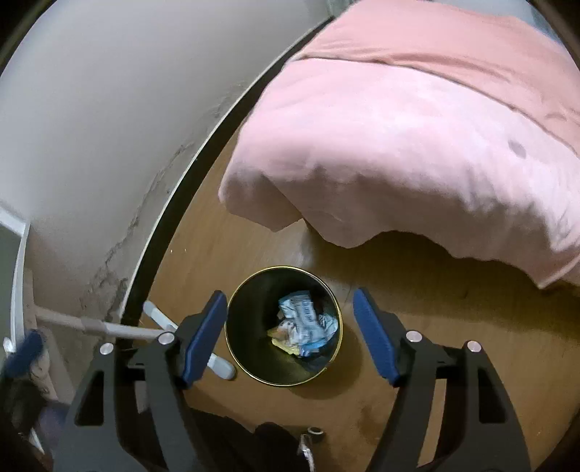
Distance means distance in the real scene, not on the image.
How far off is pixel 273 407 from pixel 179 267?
2.045ft

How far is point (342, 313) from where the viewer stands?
592 millimetres

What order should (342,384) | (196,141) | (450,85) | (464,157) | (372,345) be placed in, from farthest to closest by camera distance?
(196,141)
(342,384)
(450,85)
(464,157)
(372,345)

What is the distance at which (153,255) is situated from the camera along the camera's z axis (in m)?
0.82

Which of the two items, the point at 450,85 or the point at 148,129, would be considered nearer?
the point at 450,85

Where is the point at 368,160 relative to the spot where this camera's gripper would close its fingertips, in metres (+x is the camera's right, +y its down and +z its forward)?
(0.091, -0.130, 0.119)

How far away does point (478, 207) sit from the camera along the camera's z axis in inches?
8.51

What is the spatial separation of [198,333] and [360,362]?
584 millimetres

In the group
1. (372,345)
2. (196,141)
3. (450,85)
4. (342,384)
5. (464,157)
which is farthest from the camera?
(196,141)

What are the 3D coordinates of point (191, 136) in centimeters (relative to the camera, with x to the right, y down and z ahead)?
(-44.2, -44.5, 83.7)

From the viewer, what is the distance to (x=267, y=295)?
1.753ft

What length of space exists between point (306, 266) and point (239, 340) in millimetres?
314

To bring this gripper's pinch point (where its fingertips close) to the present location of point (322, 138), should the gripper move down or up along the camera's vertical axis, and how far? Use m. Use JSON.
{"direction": "up", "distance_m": 0.166}

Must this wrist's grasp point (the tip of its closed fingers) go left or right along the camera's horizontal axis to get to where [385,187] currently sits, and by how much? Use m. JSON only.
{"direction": "right", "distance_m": 0.116}

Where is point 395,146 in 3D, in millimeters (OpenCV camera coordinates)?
(129, -113, 240)

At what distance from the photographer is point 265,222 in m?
0.47

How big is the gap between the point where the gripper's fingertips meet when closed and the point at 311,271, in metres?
0.54

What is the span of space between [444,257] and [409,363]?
63.6cm

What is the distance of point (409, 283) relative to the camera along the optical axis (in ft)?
1.84

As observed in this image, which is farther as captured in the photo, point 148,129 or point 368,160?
point 148,129

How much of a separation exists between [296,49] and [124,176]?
1507 millimetres

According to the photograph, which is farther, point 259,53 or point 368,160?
point 259,53

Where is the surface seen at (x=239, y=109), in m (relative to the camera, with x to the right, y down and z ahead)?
(-0.278, -0.686, 1.025)

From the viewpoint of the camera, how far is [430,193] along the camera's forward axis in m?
0.24

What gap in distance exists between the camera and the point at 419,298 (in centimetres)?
53.5

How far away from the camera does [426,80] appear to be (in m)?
0.31

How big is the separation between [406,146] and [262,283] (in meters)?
0.39
